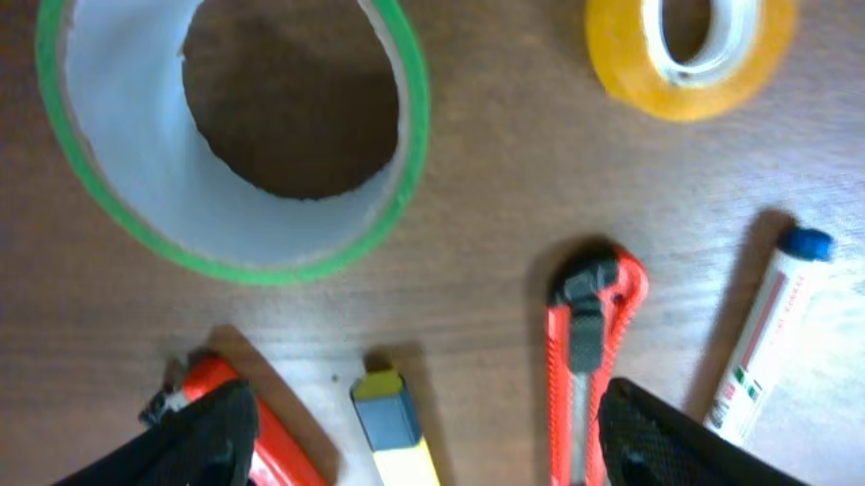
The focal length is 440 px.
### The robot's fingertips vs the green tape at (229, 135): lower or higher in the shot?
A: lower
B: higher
A

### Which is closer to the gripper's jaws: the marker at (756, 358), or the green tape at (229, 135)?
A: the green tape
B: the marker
A

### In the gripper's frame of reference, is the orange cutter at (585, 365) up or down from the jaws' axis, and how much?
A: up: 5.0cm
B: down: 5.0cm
B

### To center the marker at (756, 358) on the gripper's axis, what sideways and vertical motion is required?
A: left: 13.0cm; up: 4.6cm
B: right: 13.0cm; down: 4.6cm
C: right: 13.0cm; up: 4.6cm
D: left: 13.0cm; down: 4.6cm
B

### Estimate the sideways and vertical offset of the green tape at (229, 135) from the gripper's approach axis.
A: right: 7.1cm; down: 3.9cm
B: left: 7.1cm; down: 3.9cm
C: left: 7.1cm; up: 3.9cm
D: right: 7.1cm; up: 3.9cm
C

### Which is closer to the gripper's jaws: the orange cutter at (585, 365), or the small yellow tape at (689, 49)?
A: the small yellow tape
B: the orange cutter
B

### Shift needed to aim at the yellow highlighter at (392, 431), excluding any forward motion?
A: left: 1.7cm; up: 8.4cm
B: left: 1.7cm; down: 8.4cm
B

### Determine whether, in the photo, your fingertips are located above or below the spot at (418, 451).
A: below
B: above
B

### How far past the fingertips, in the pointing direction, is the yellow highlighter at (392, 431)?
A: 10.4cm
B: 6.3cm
B

